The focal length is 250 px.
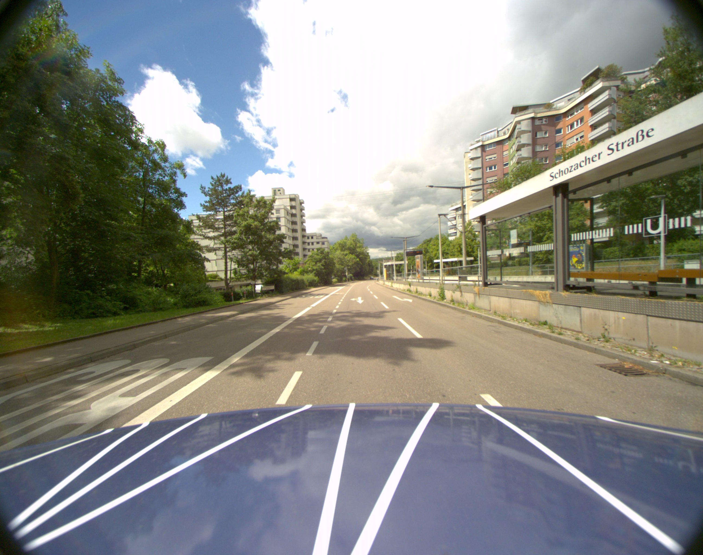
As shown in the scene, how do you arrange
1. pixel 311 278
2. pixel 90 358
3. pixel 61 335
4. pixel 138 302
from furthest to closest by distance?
pixel 311 278, pixel 138 302, pixel 61 335, pixel 90 358

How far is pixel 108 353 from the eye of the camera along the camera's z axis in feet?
19.1

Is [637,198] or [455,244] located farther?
[455,244]

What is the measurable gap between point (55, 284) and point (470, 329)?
1718 cm

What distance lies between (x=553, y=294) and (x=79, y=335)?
13.2m

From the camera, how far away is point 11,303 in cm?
1007

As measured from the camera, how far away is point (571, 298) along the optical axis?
241 inches

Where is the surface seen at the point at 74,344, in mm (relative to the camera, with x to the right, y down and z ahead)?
(-7344, 1687, 6510)

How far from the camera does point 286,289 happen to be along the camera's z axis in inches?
1037

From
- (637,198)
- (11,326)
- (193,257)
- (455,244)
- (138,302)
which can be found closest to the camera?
(11,326)

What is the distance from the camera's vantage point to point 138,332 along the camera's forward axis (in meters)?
8.19

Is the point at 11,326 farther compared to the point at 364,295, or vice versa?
the point at 364,295

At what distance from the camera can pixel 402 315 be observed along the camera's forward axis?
10465mm

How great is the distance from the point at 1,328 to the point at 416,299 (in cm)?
1877

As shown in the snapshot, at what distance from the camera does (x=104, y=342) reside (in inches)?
273

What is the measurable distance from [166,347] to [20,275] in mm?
12347

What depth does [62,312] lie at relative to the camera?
10.6 meters

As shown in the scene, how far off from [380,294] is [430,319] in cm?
1298

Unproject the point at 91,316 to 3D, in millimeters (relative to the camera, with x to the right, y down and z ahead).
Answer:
(-12102, 1678, 11415)

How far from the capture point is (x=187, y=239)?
57.5 feet

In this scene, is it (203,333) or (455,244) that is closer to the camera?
(203,333)

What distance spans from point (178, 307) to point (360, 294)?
14025 millimetres

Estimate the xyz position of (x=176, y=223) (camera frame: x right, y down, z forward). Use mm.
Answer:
(-13532, -4343, 18989)
